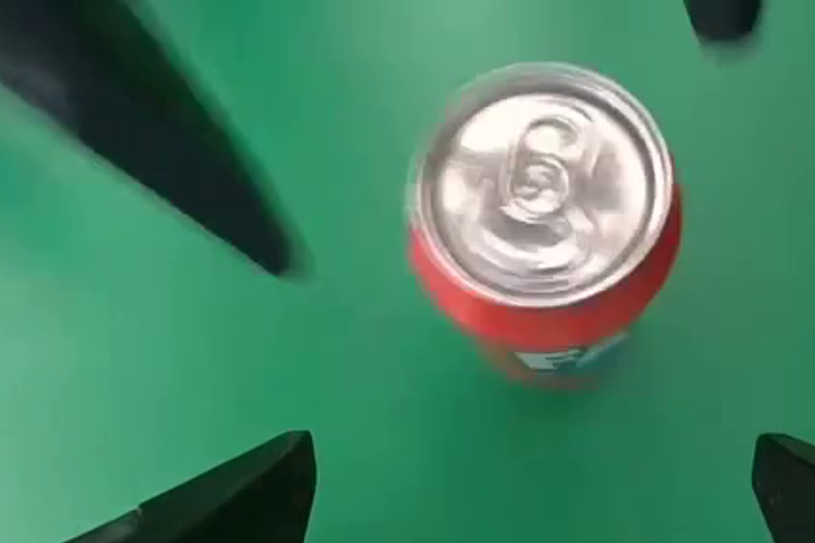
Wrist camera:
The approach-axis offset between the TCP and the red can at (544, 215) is 3.1 centimeters.
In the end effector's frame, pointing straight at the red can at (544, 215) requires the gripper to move up.
